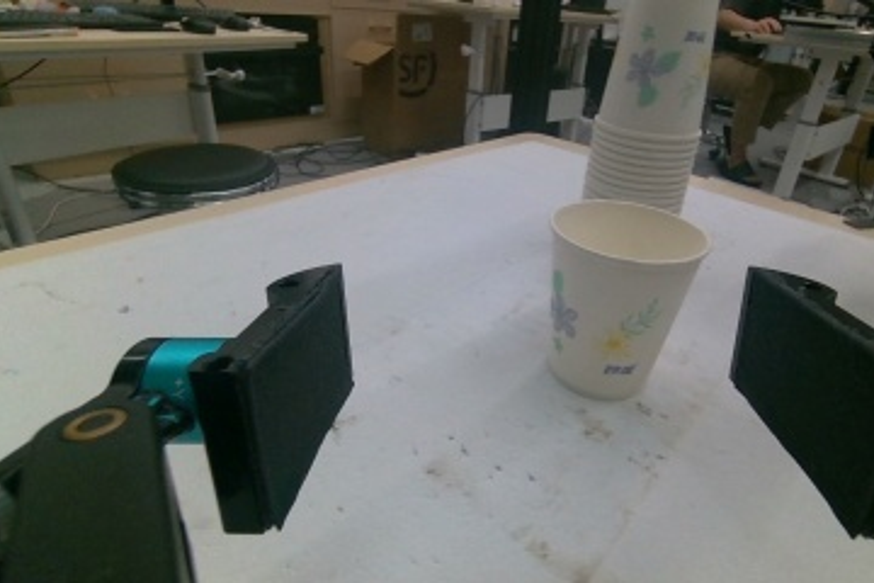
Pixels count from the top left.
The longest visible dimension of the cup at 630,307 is 9.8 cm.
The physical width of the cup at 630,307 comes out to 5.9 cm.
